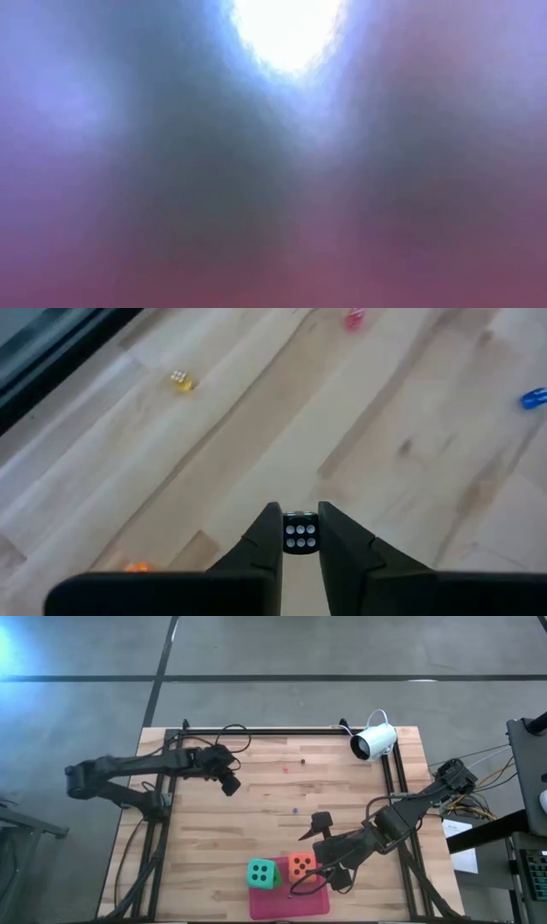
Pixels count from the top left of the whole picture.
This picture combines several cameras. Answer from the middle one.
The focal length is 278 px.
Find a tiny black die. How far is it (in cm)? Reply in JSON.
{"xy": [300, 535], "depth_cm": 10.2}
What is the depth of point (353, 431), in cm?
24.3
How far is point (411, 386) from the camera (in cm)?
25.4
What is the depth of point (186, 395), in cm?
24.8
